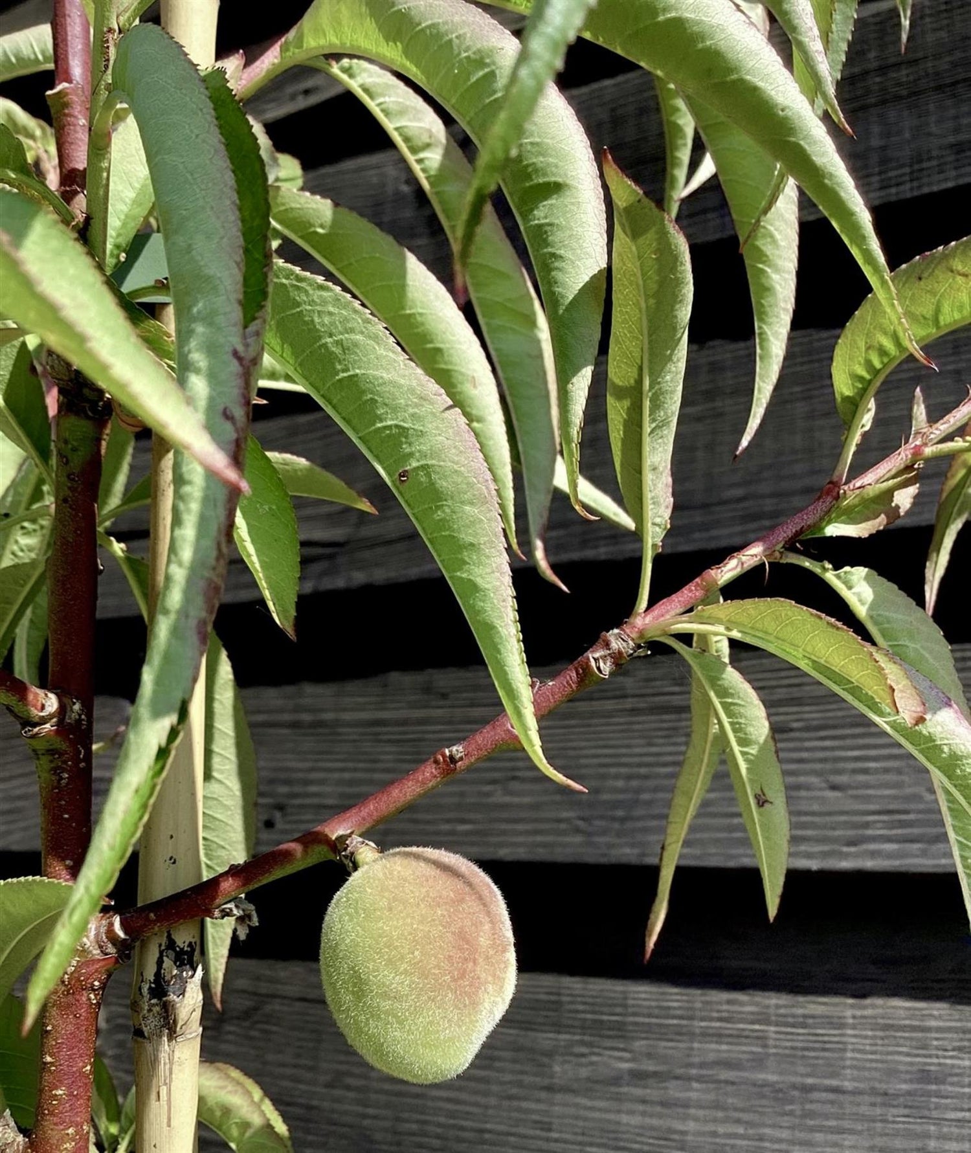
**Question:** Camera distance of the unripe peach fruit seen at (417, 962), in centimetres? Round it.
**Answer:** 30 cm.

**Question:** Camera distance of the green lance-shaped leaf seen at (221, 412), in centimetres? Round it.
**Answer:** 22 cm.

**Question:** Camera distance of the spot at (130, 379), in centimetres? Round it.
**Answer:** 20 cm.

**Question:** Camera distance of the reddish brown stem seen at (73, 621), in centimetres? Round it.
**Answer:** 31 cm.

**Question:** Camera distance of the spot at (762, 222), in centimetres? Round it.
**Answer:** 33 cm.

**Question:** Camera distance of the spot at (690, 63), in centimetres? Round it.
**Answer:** 27 cm.

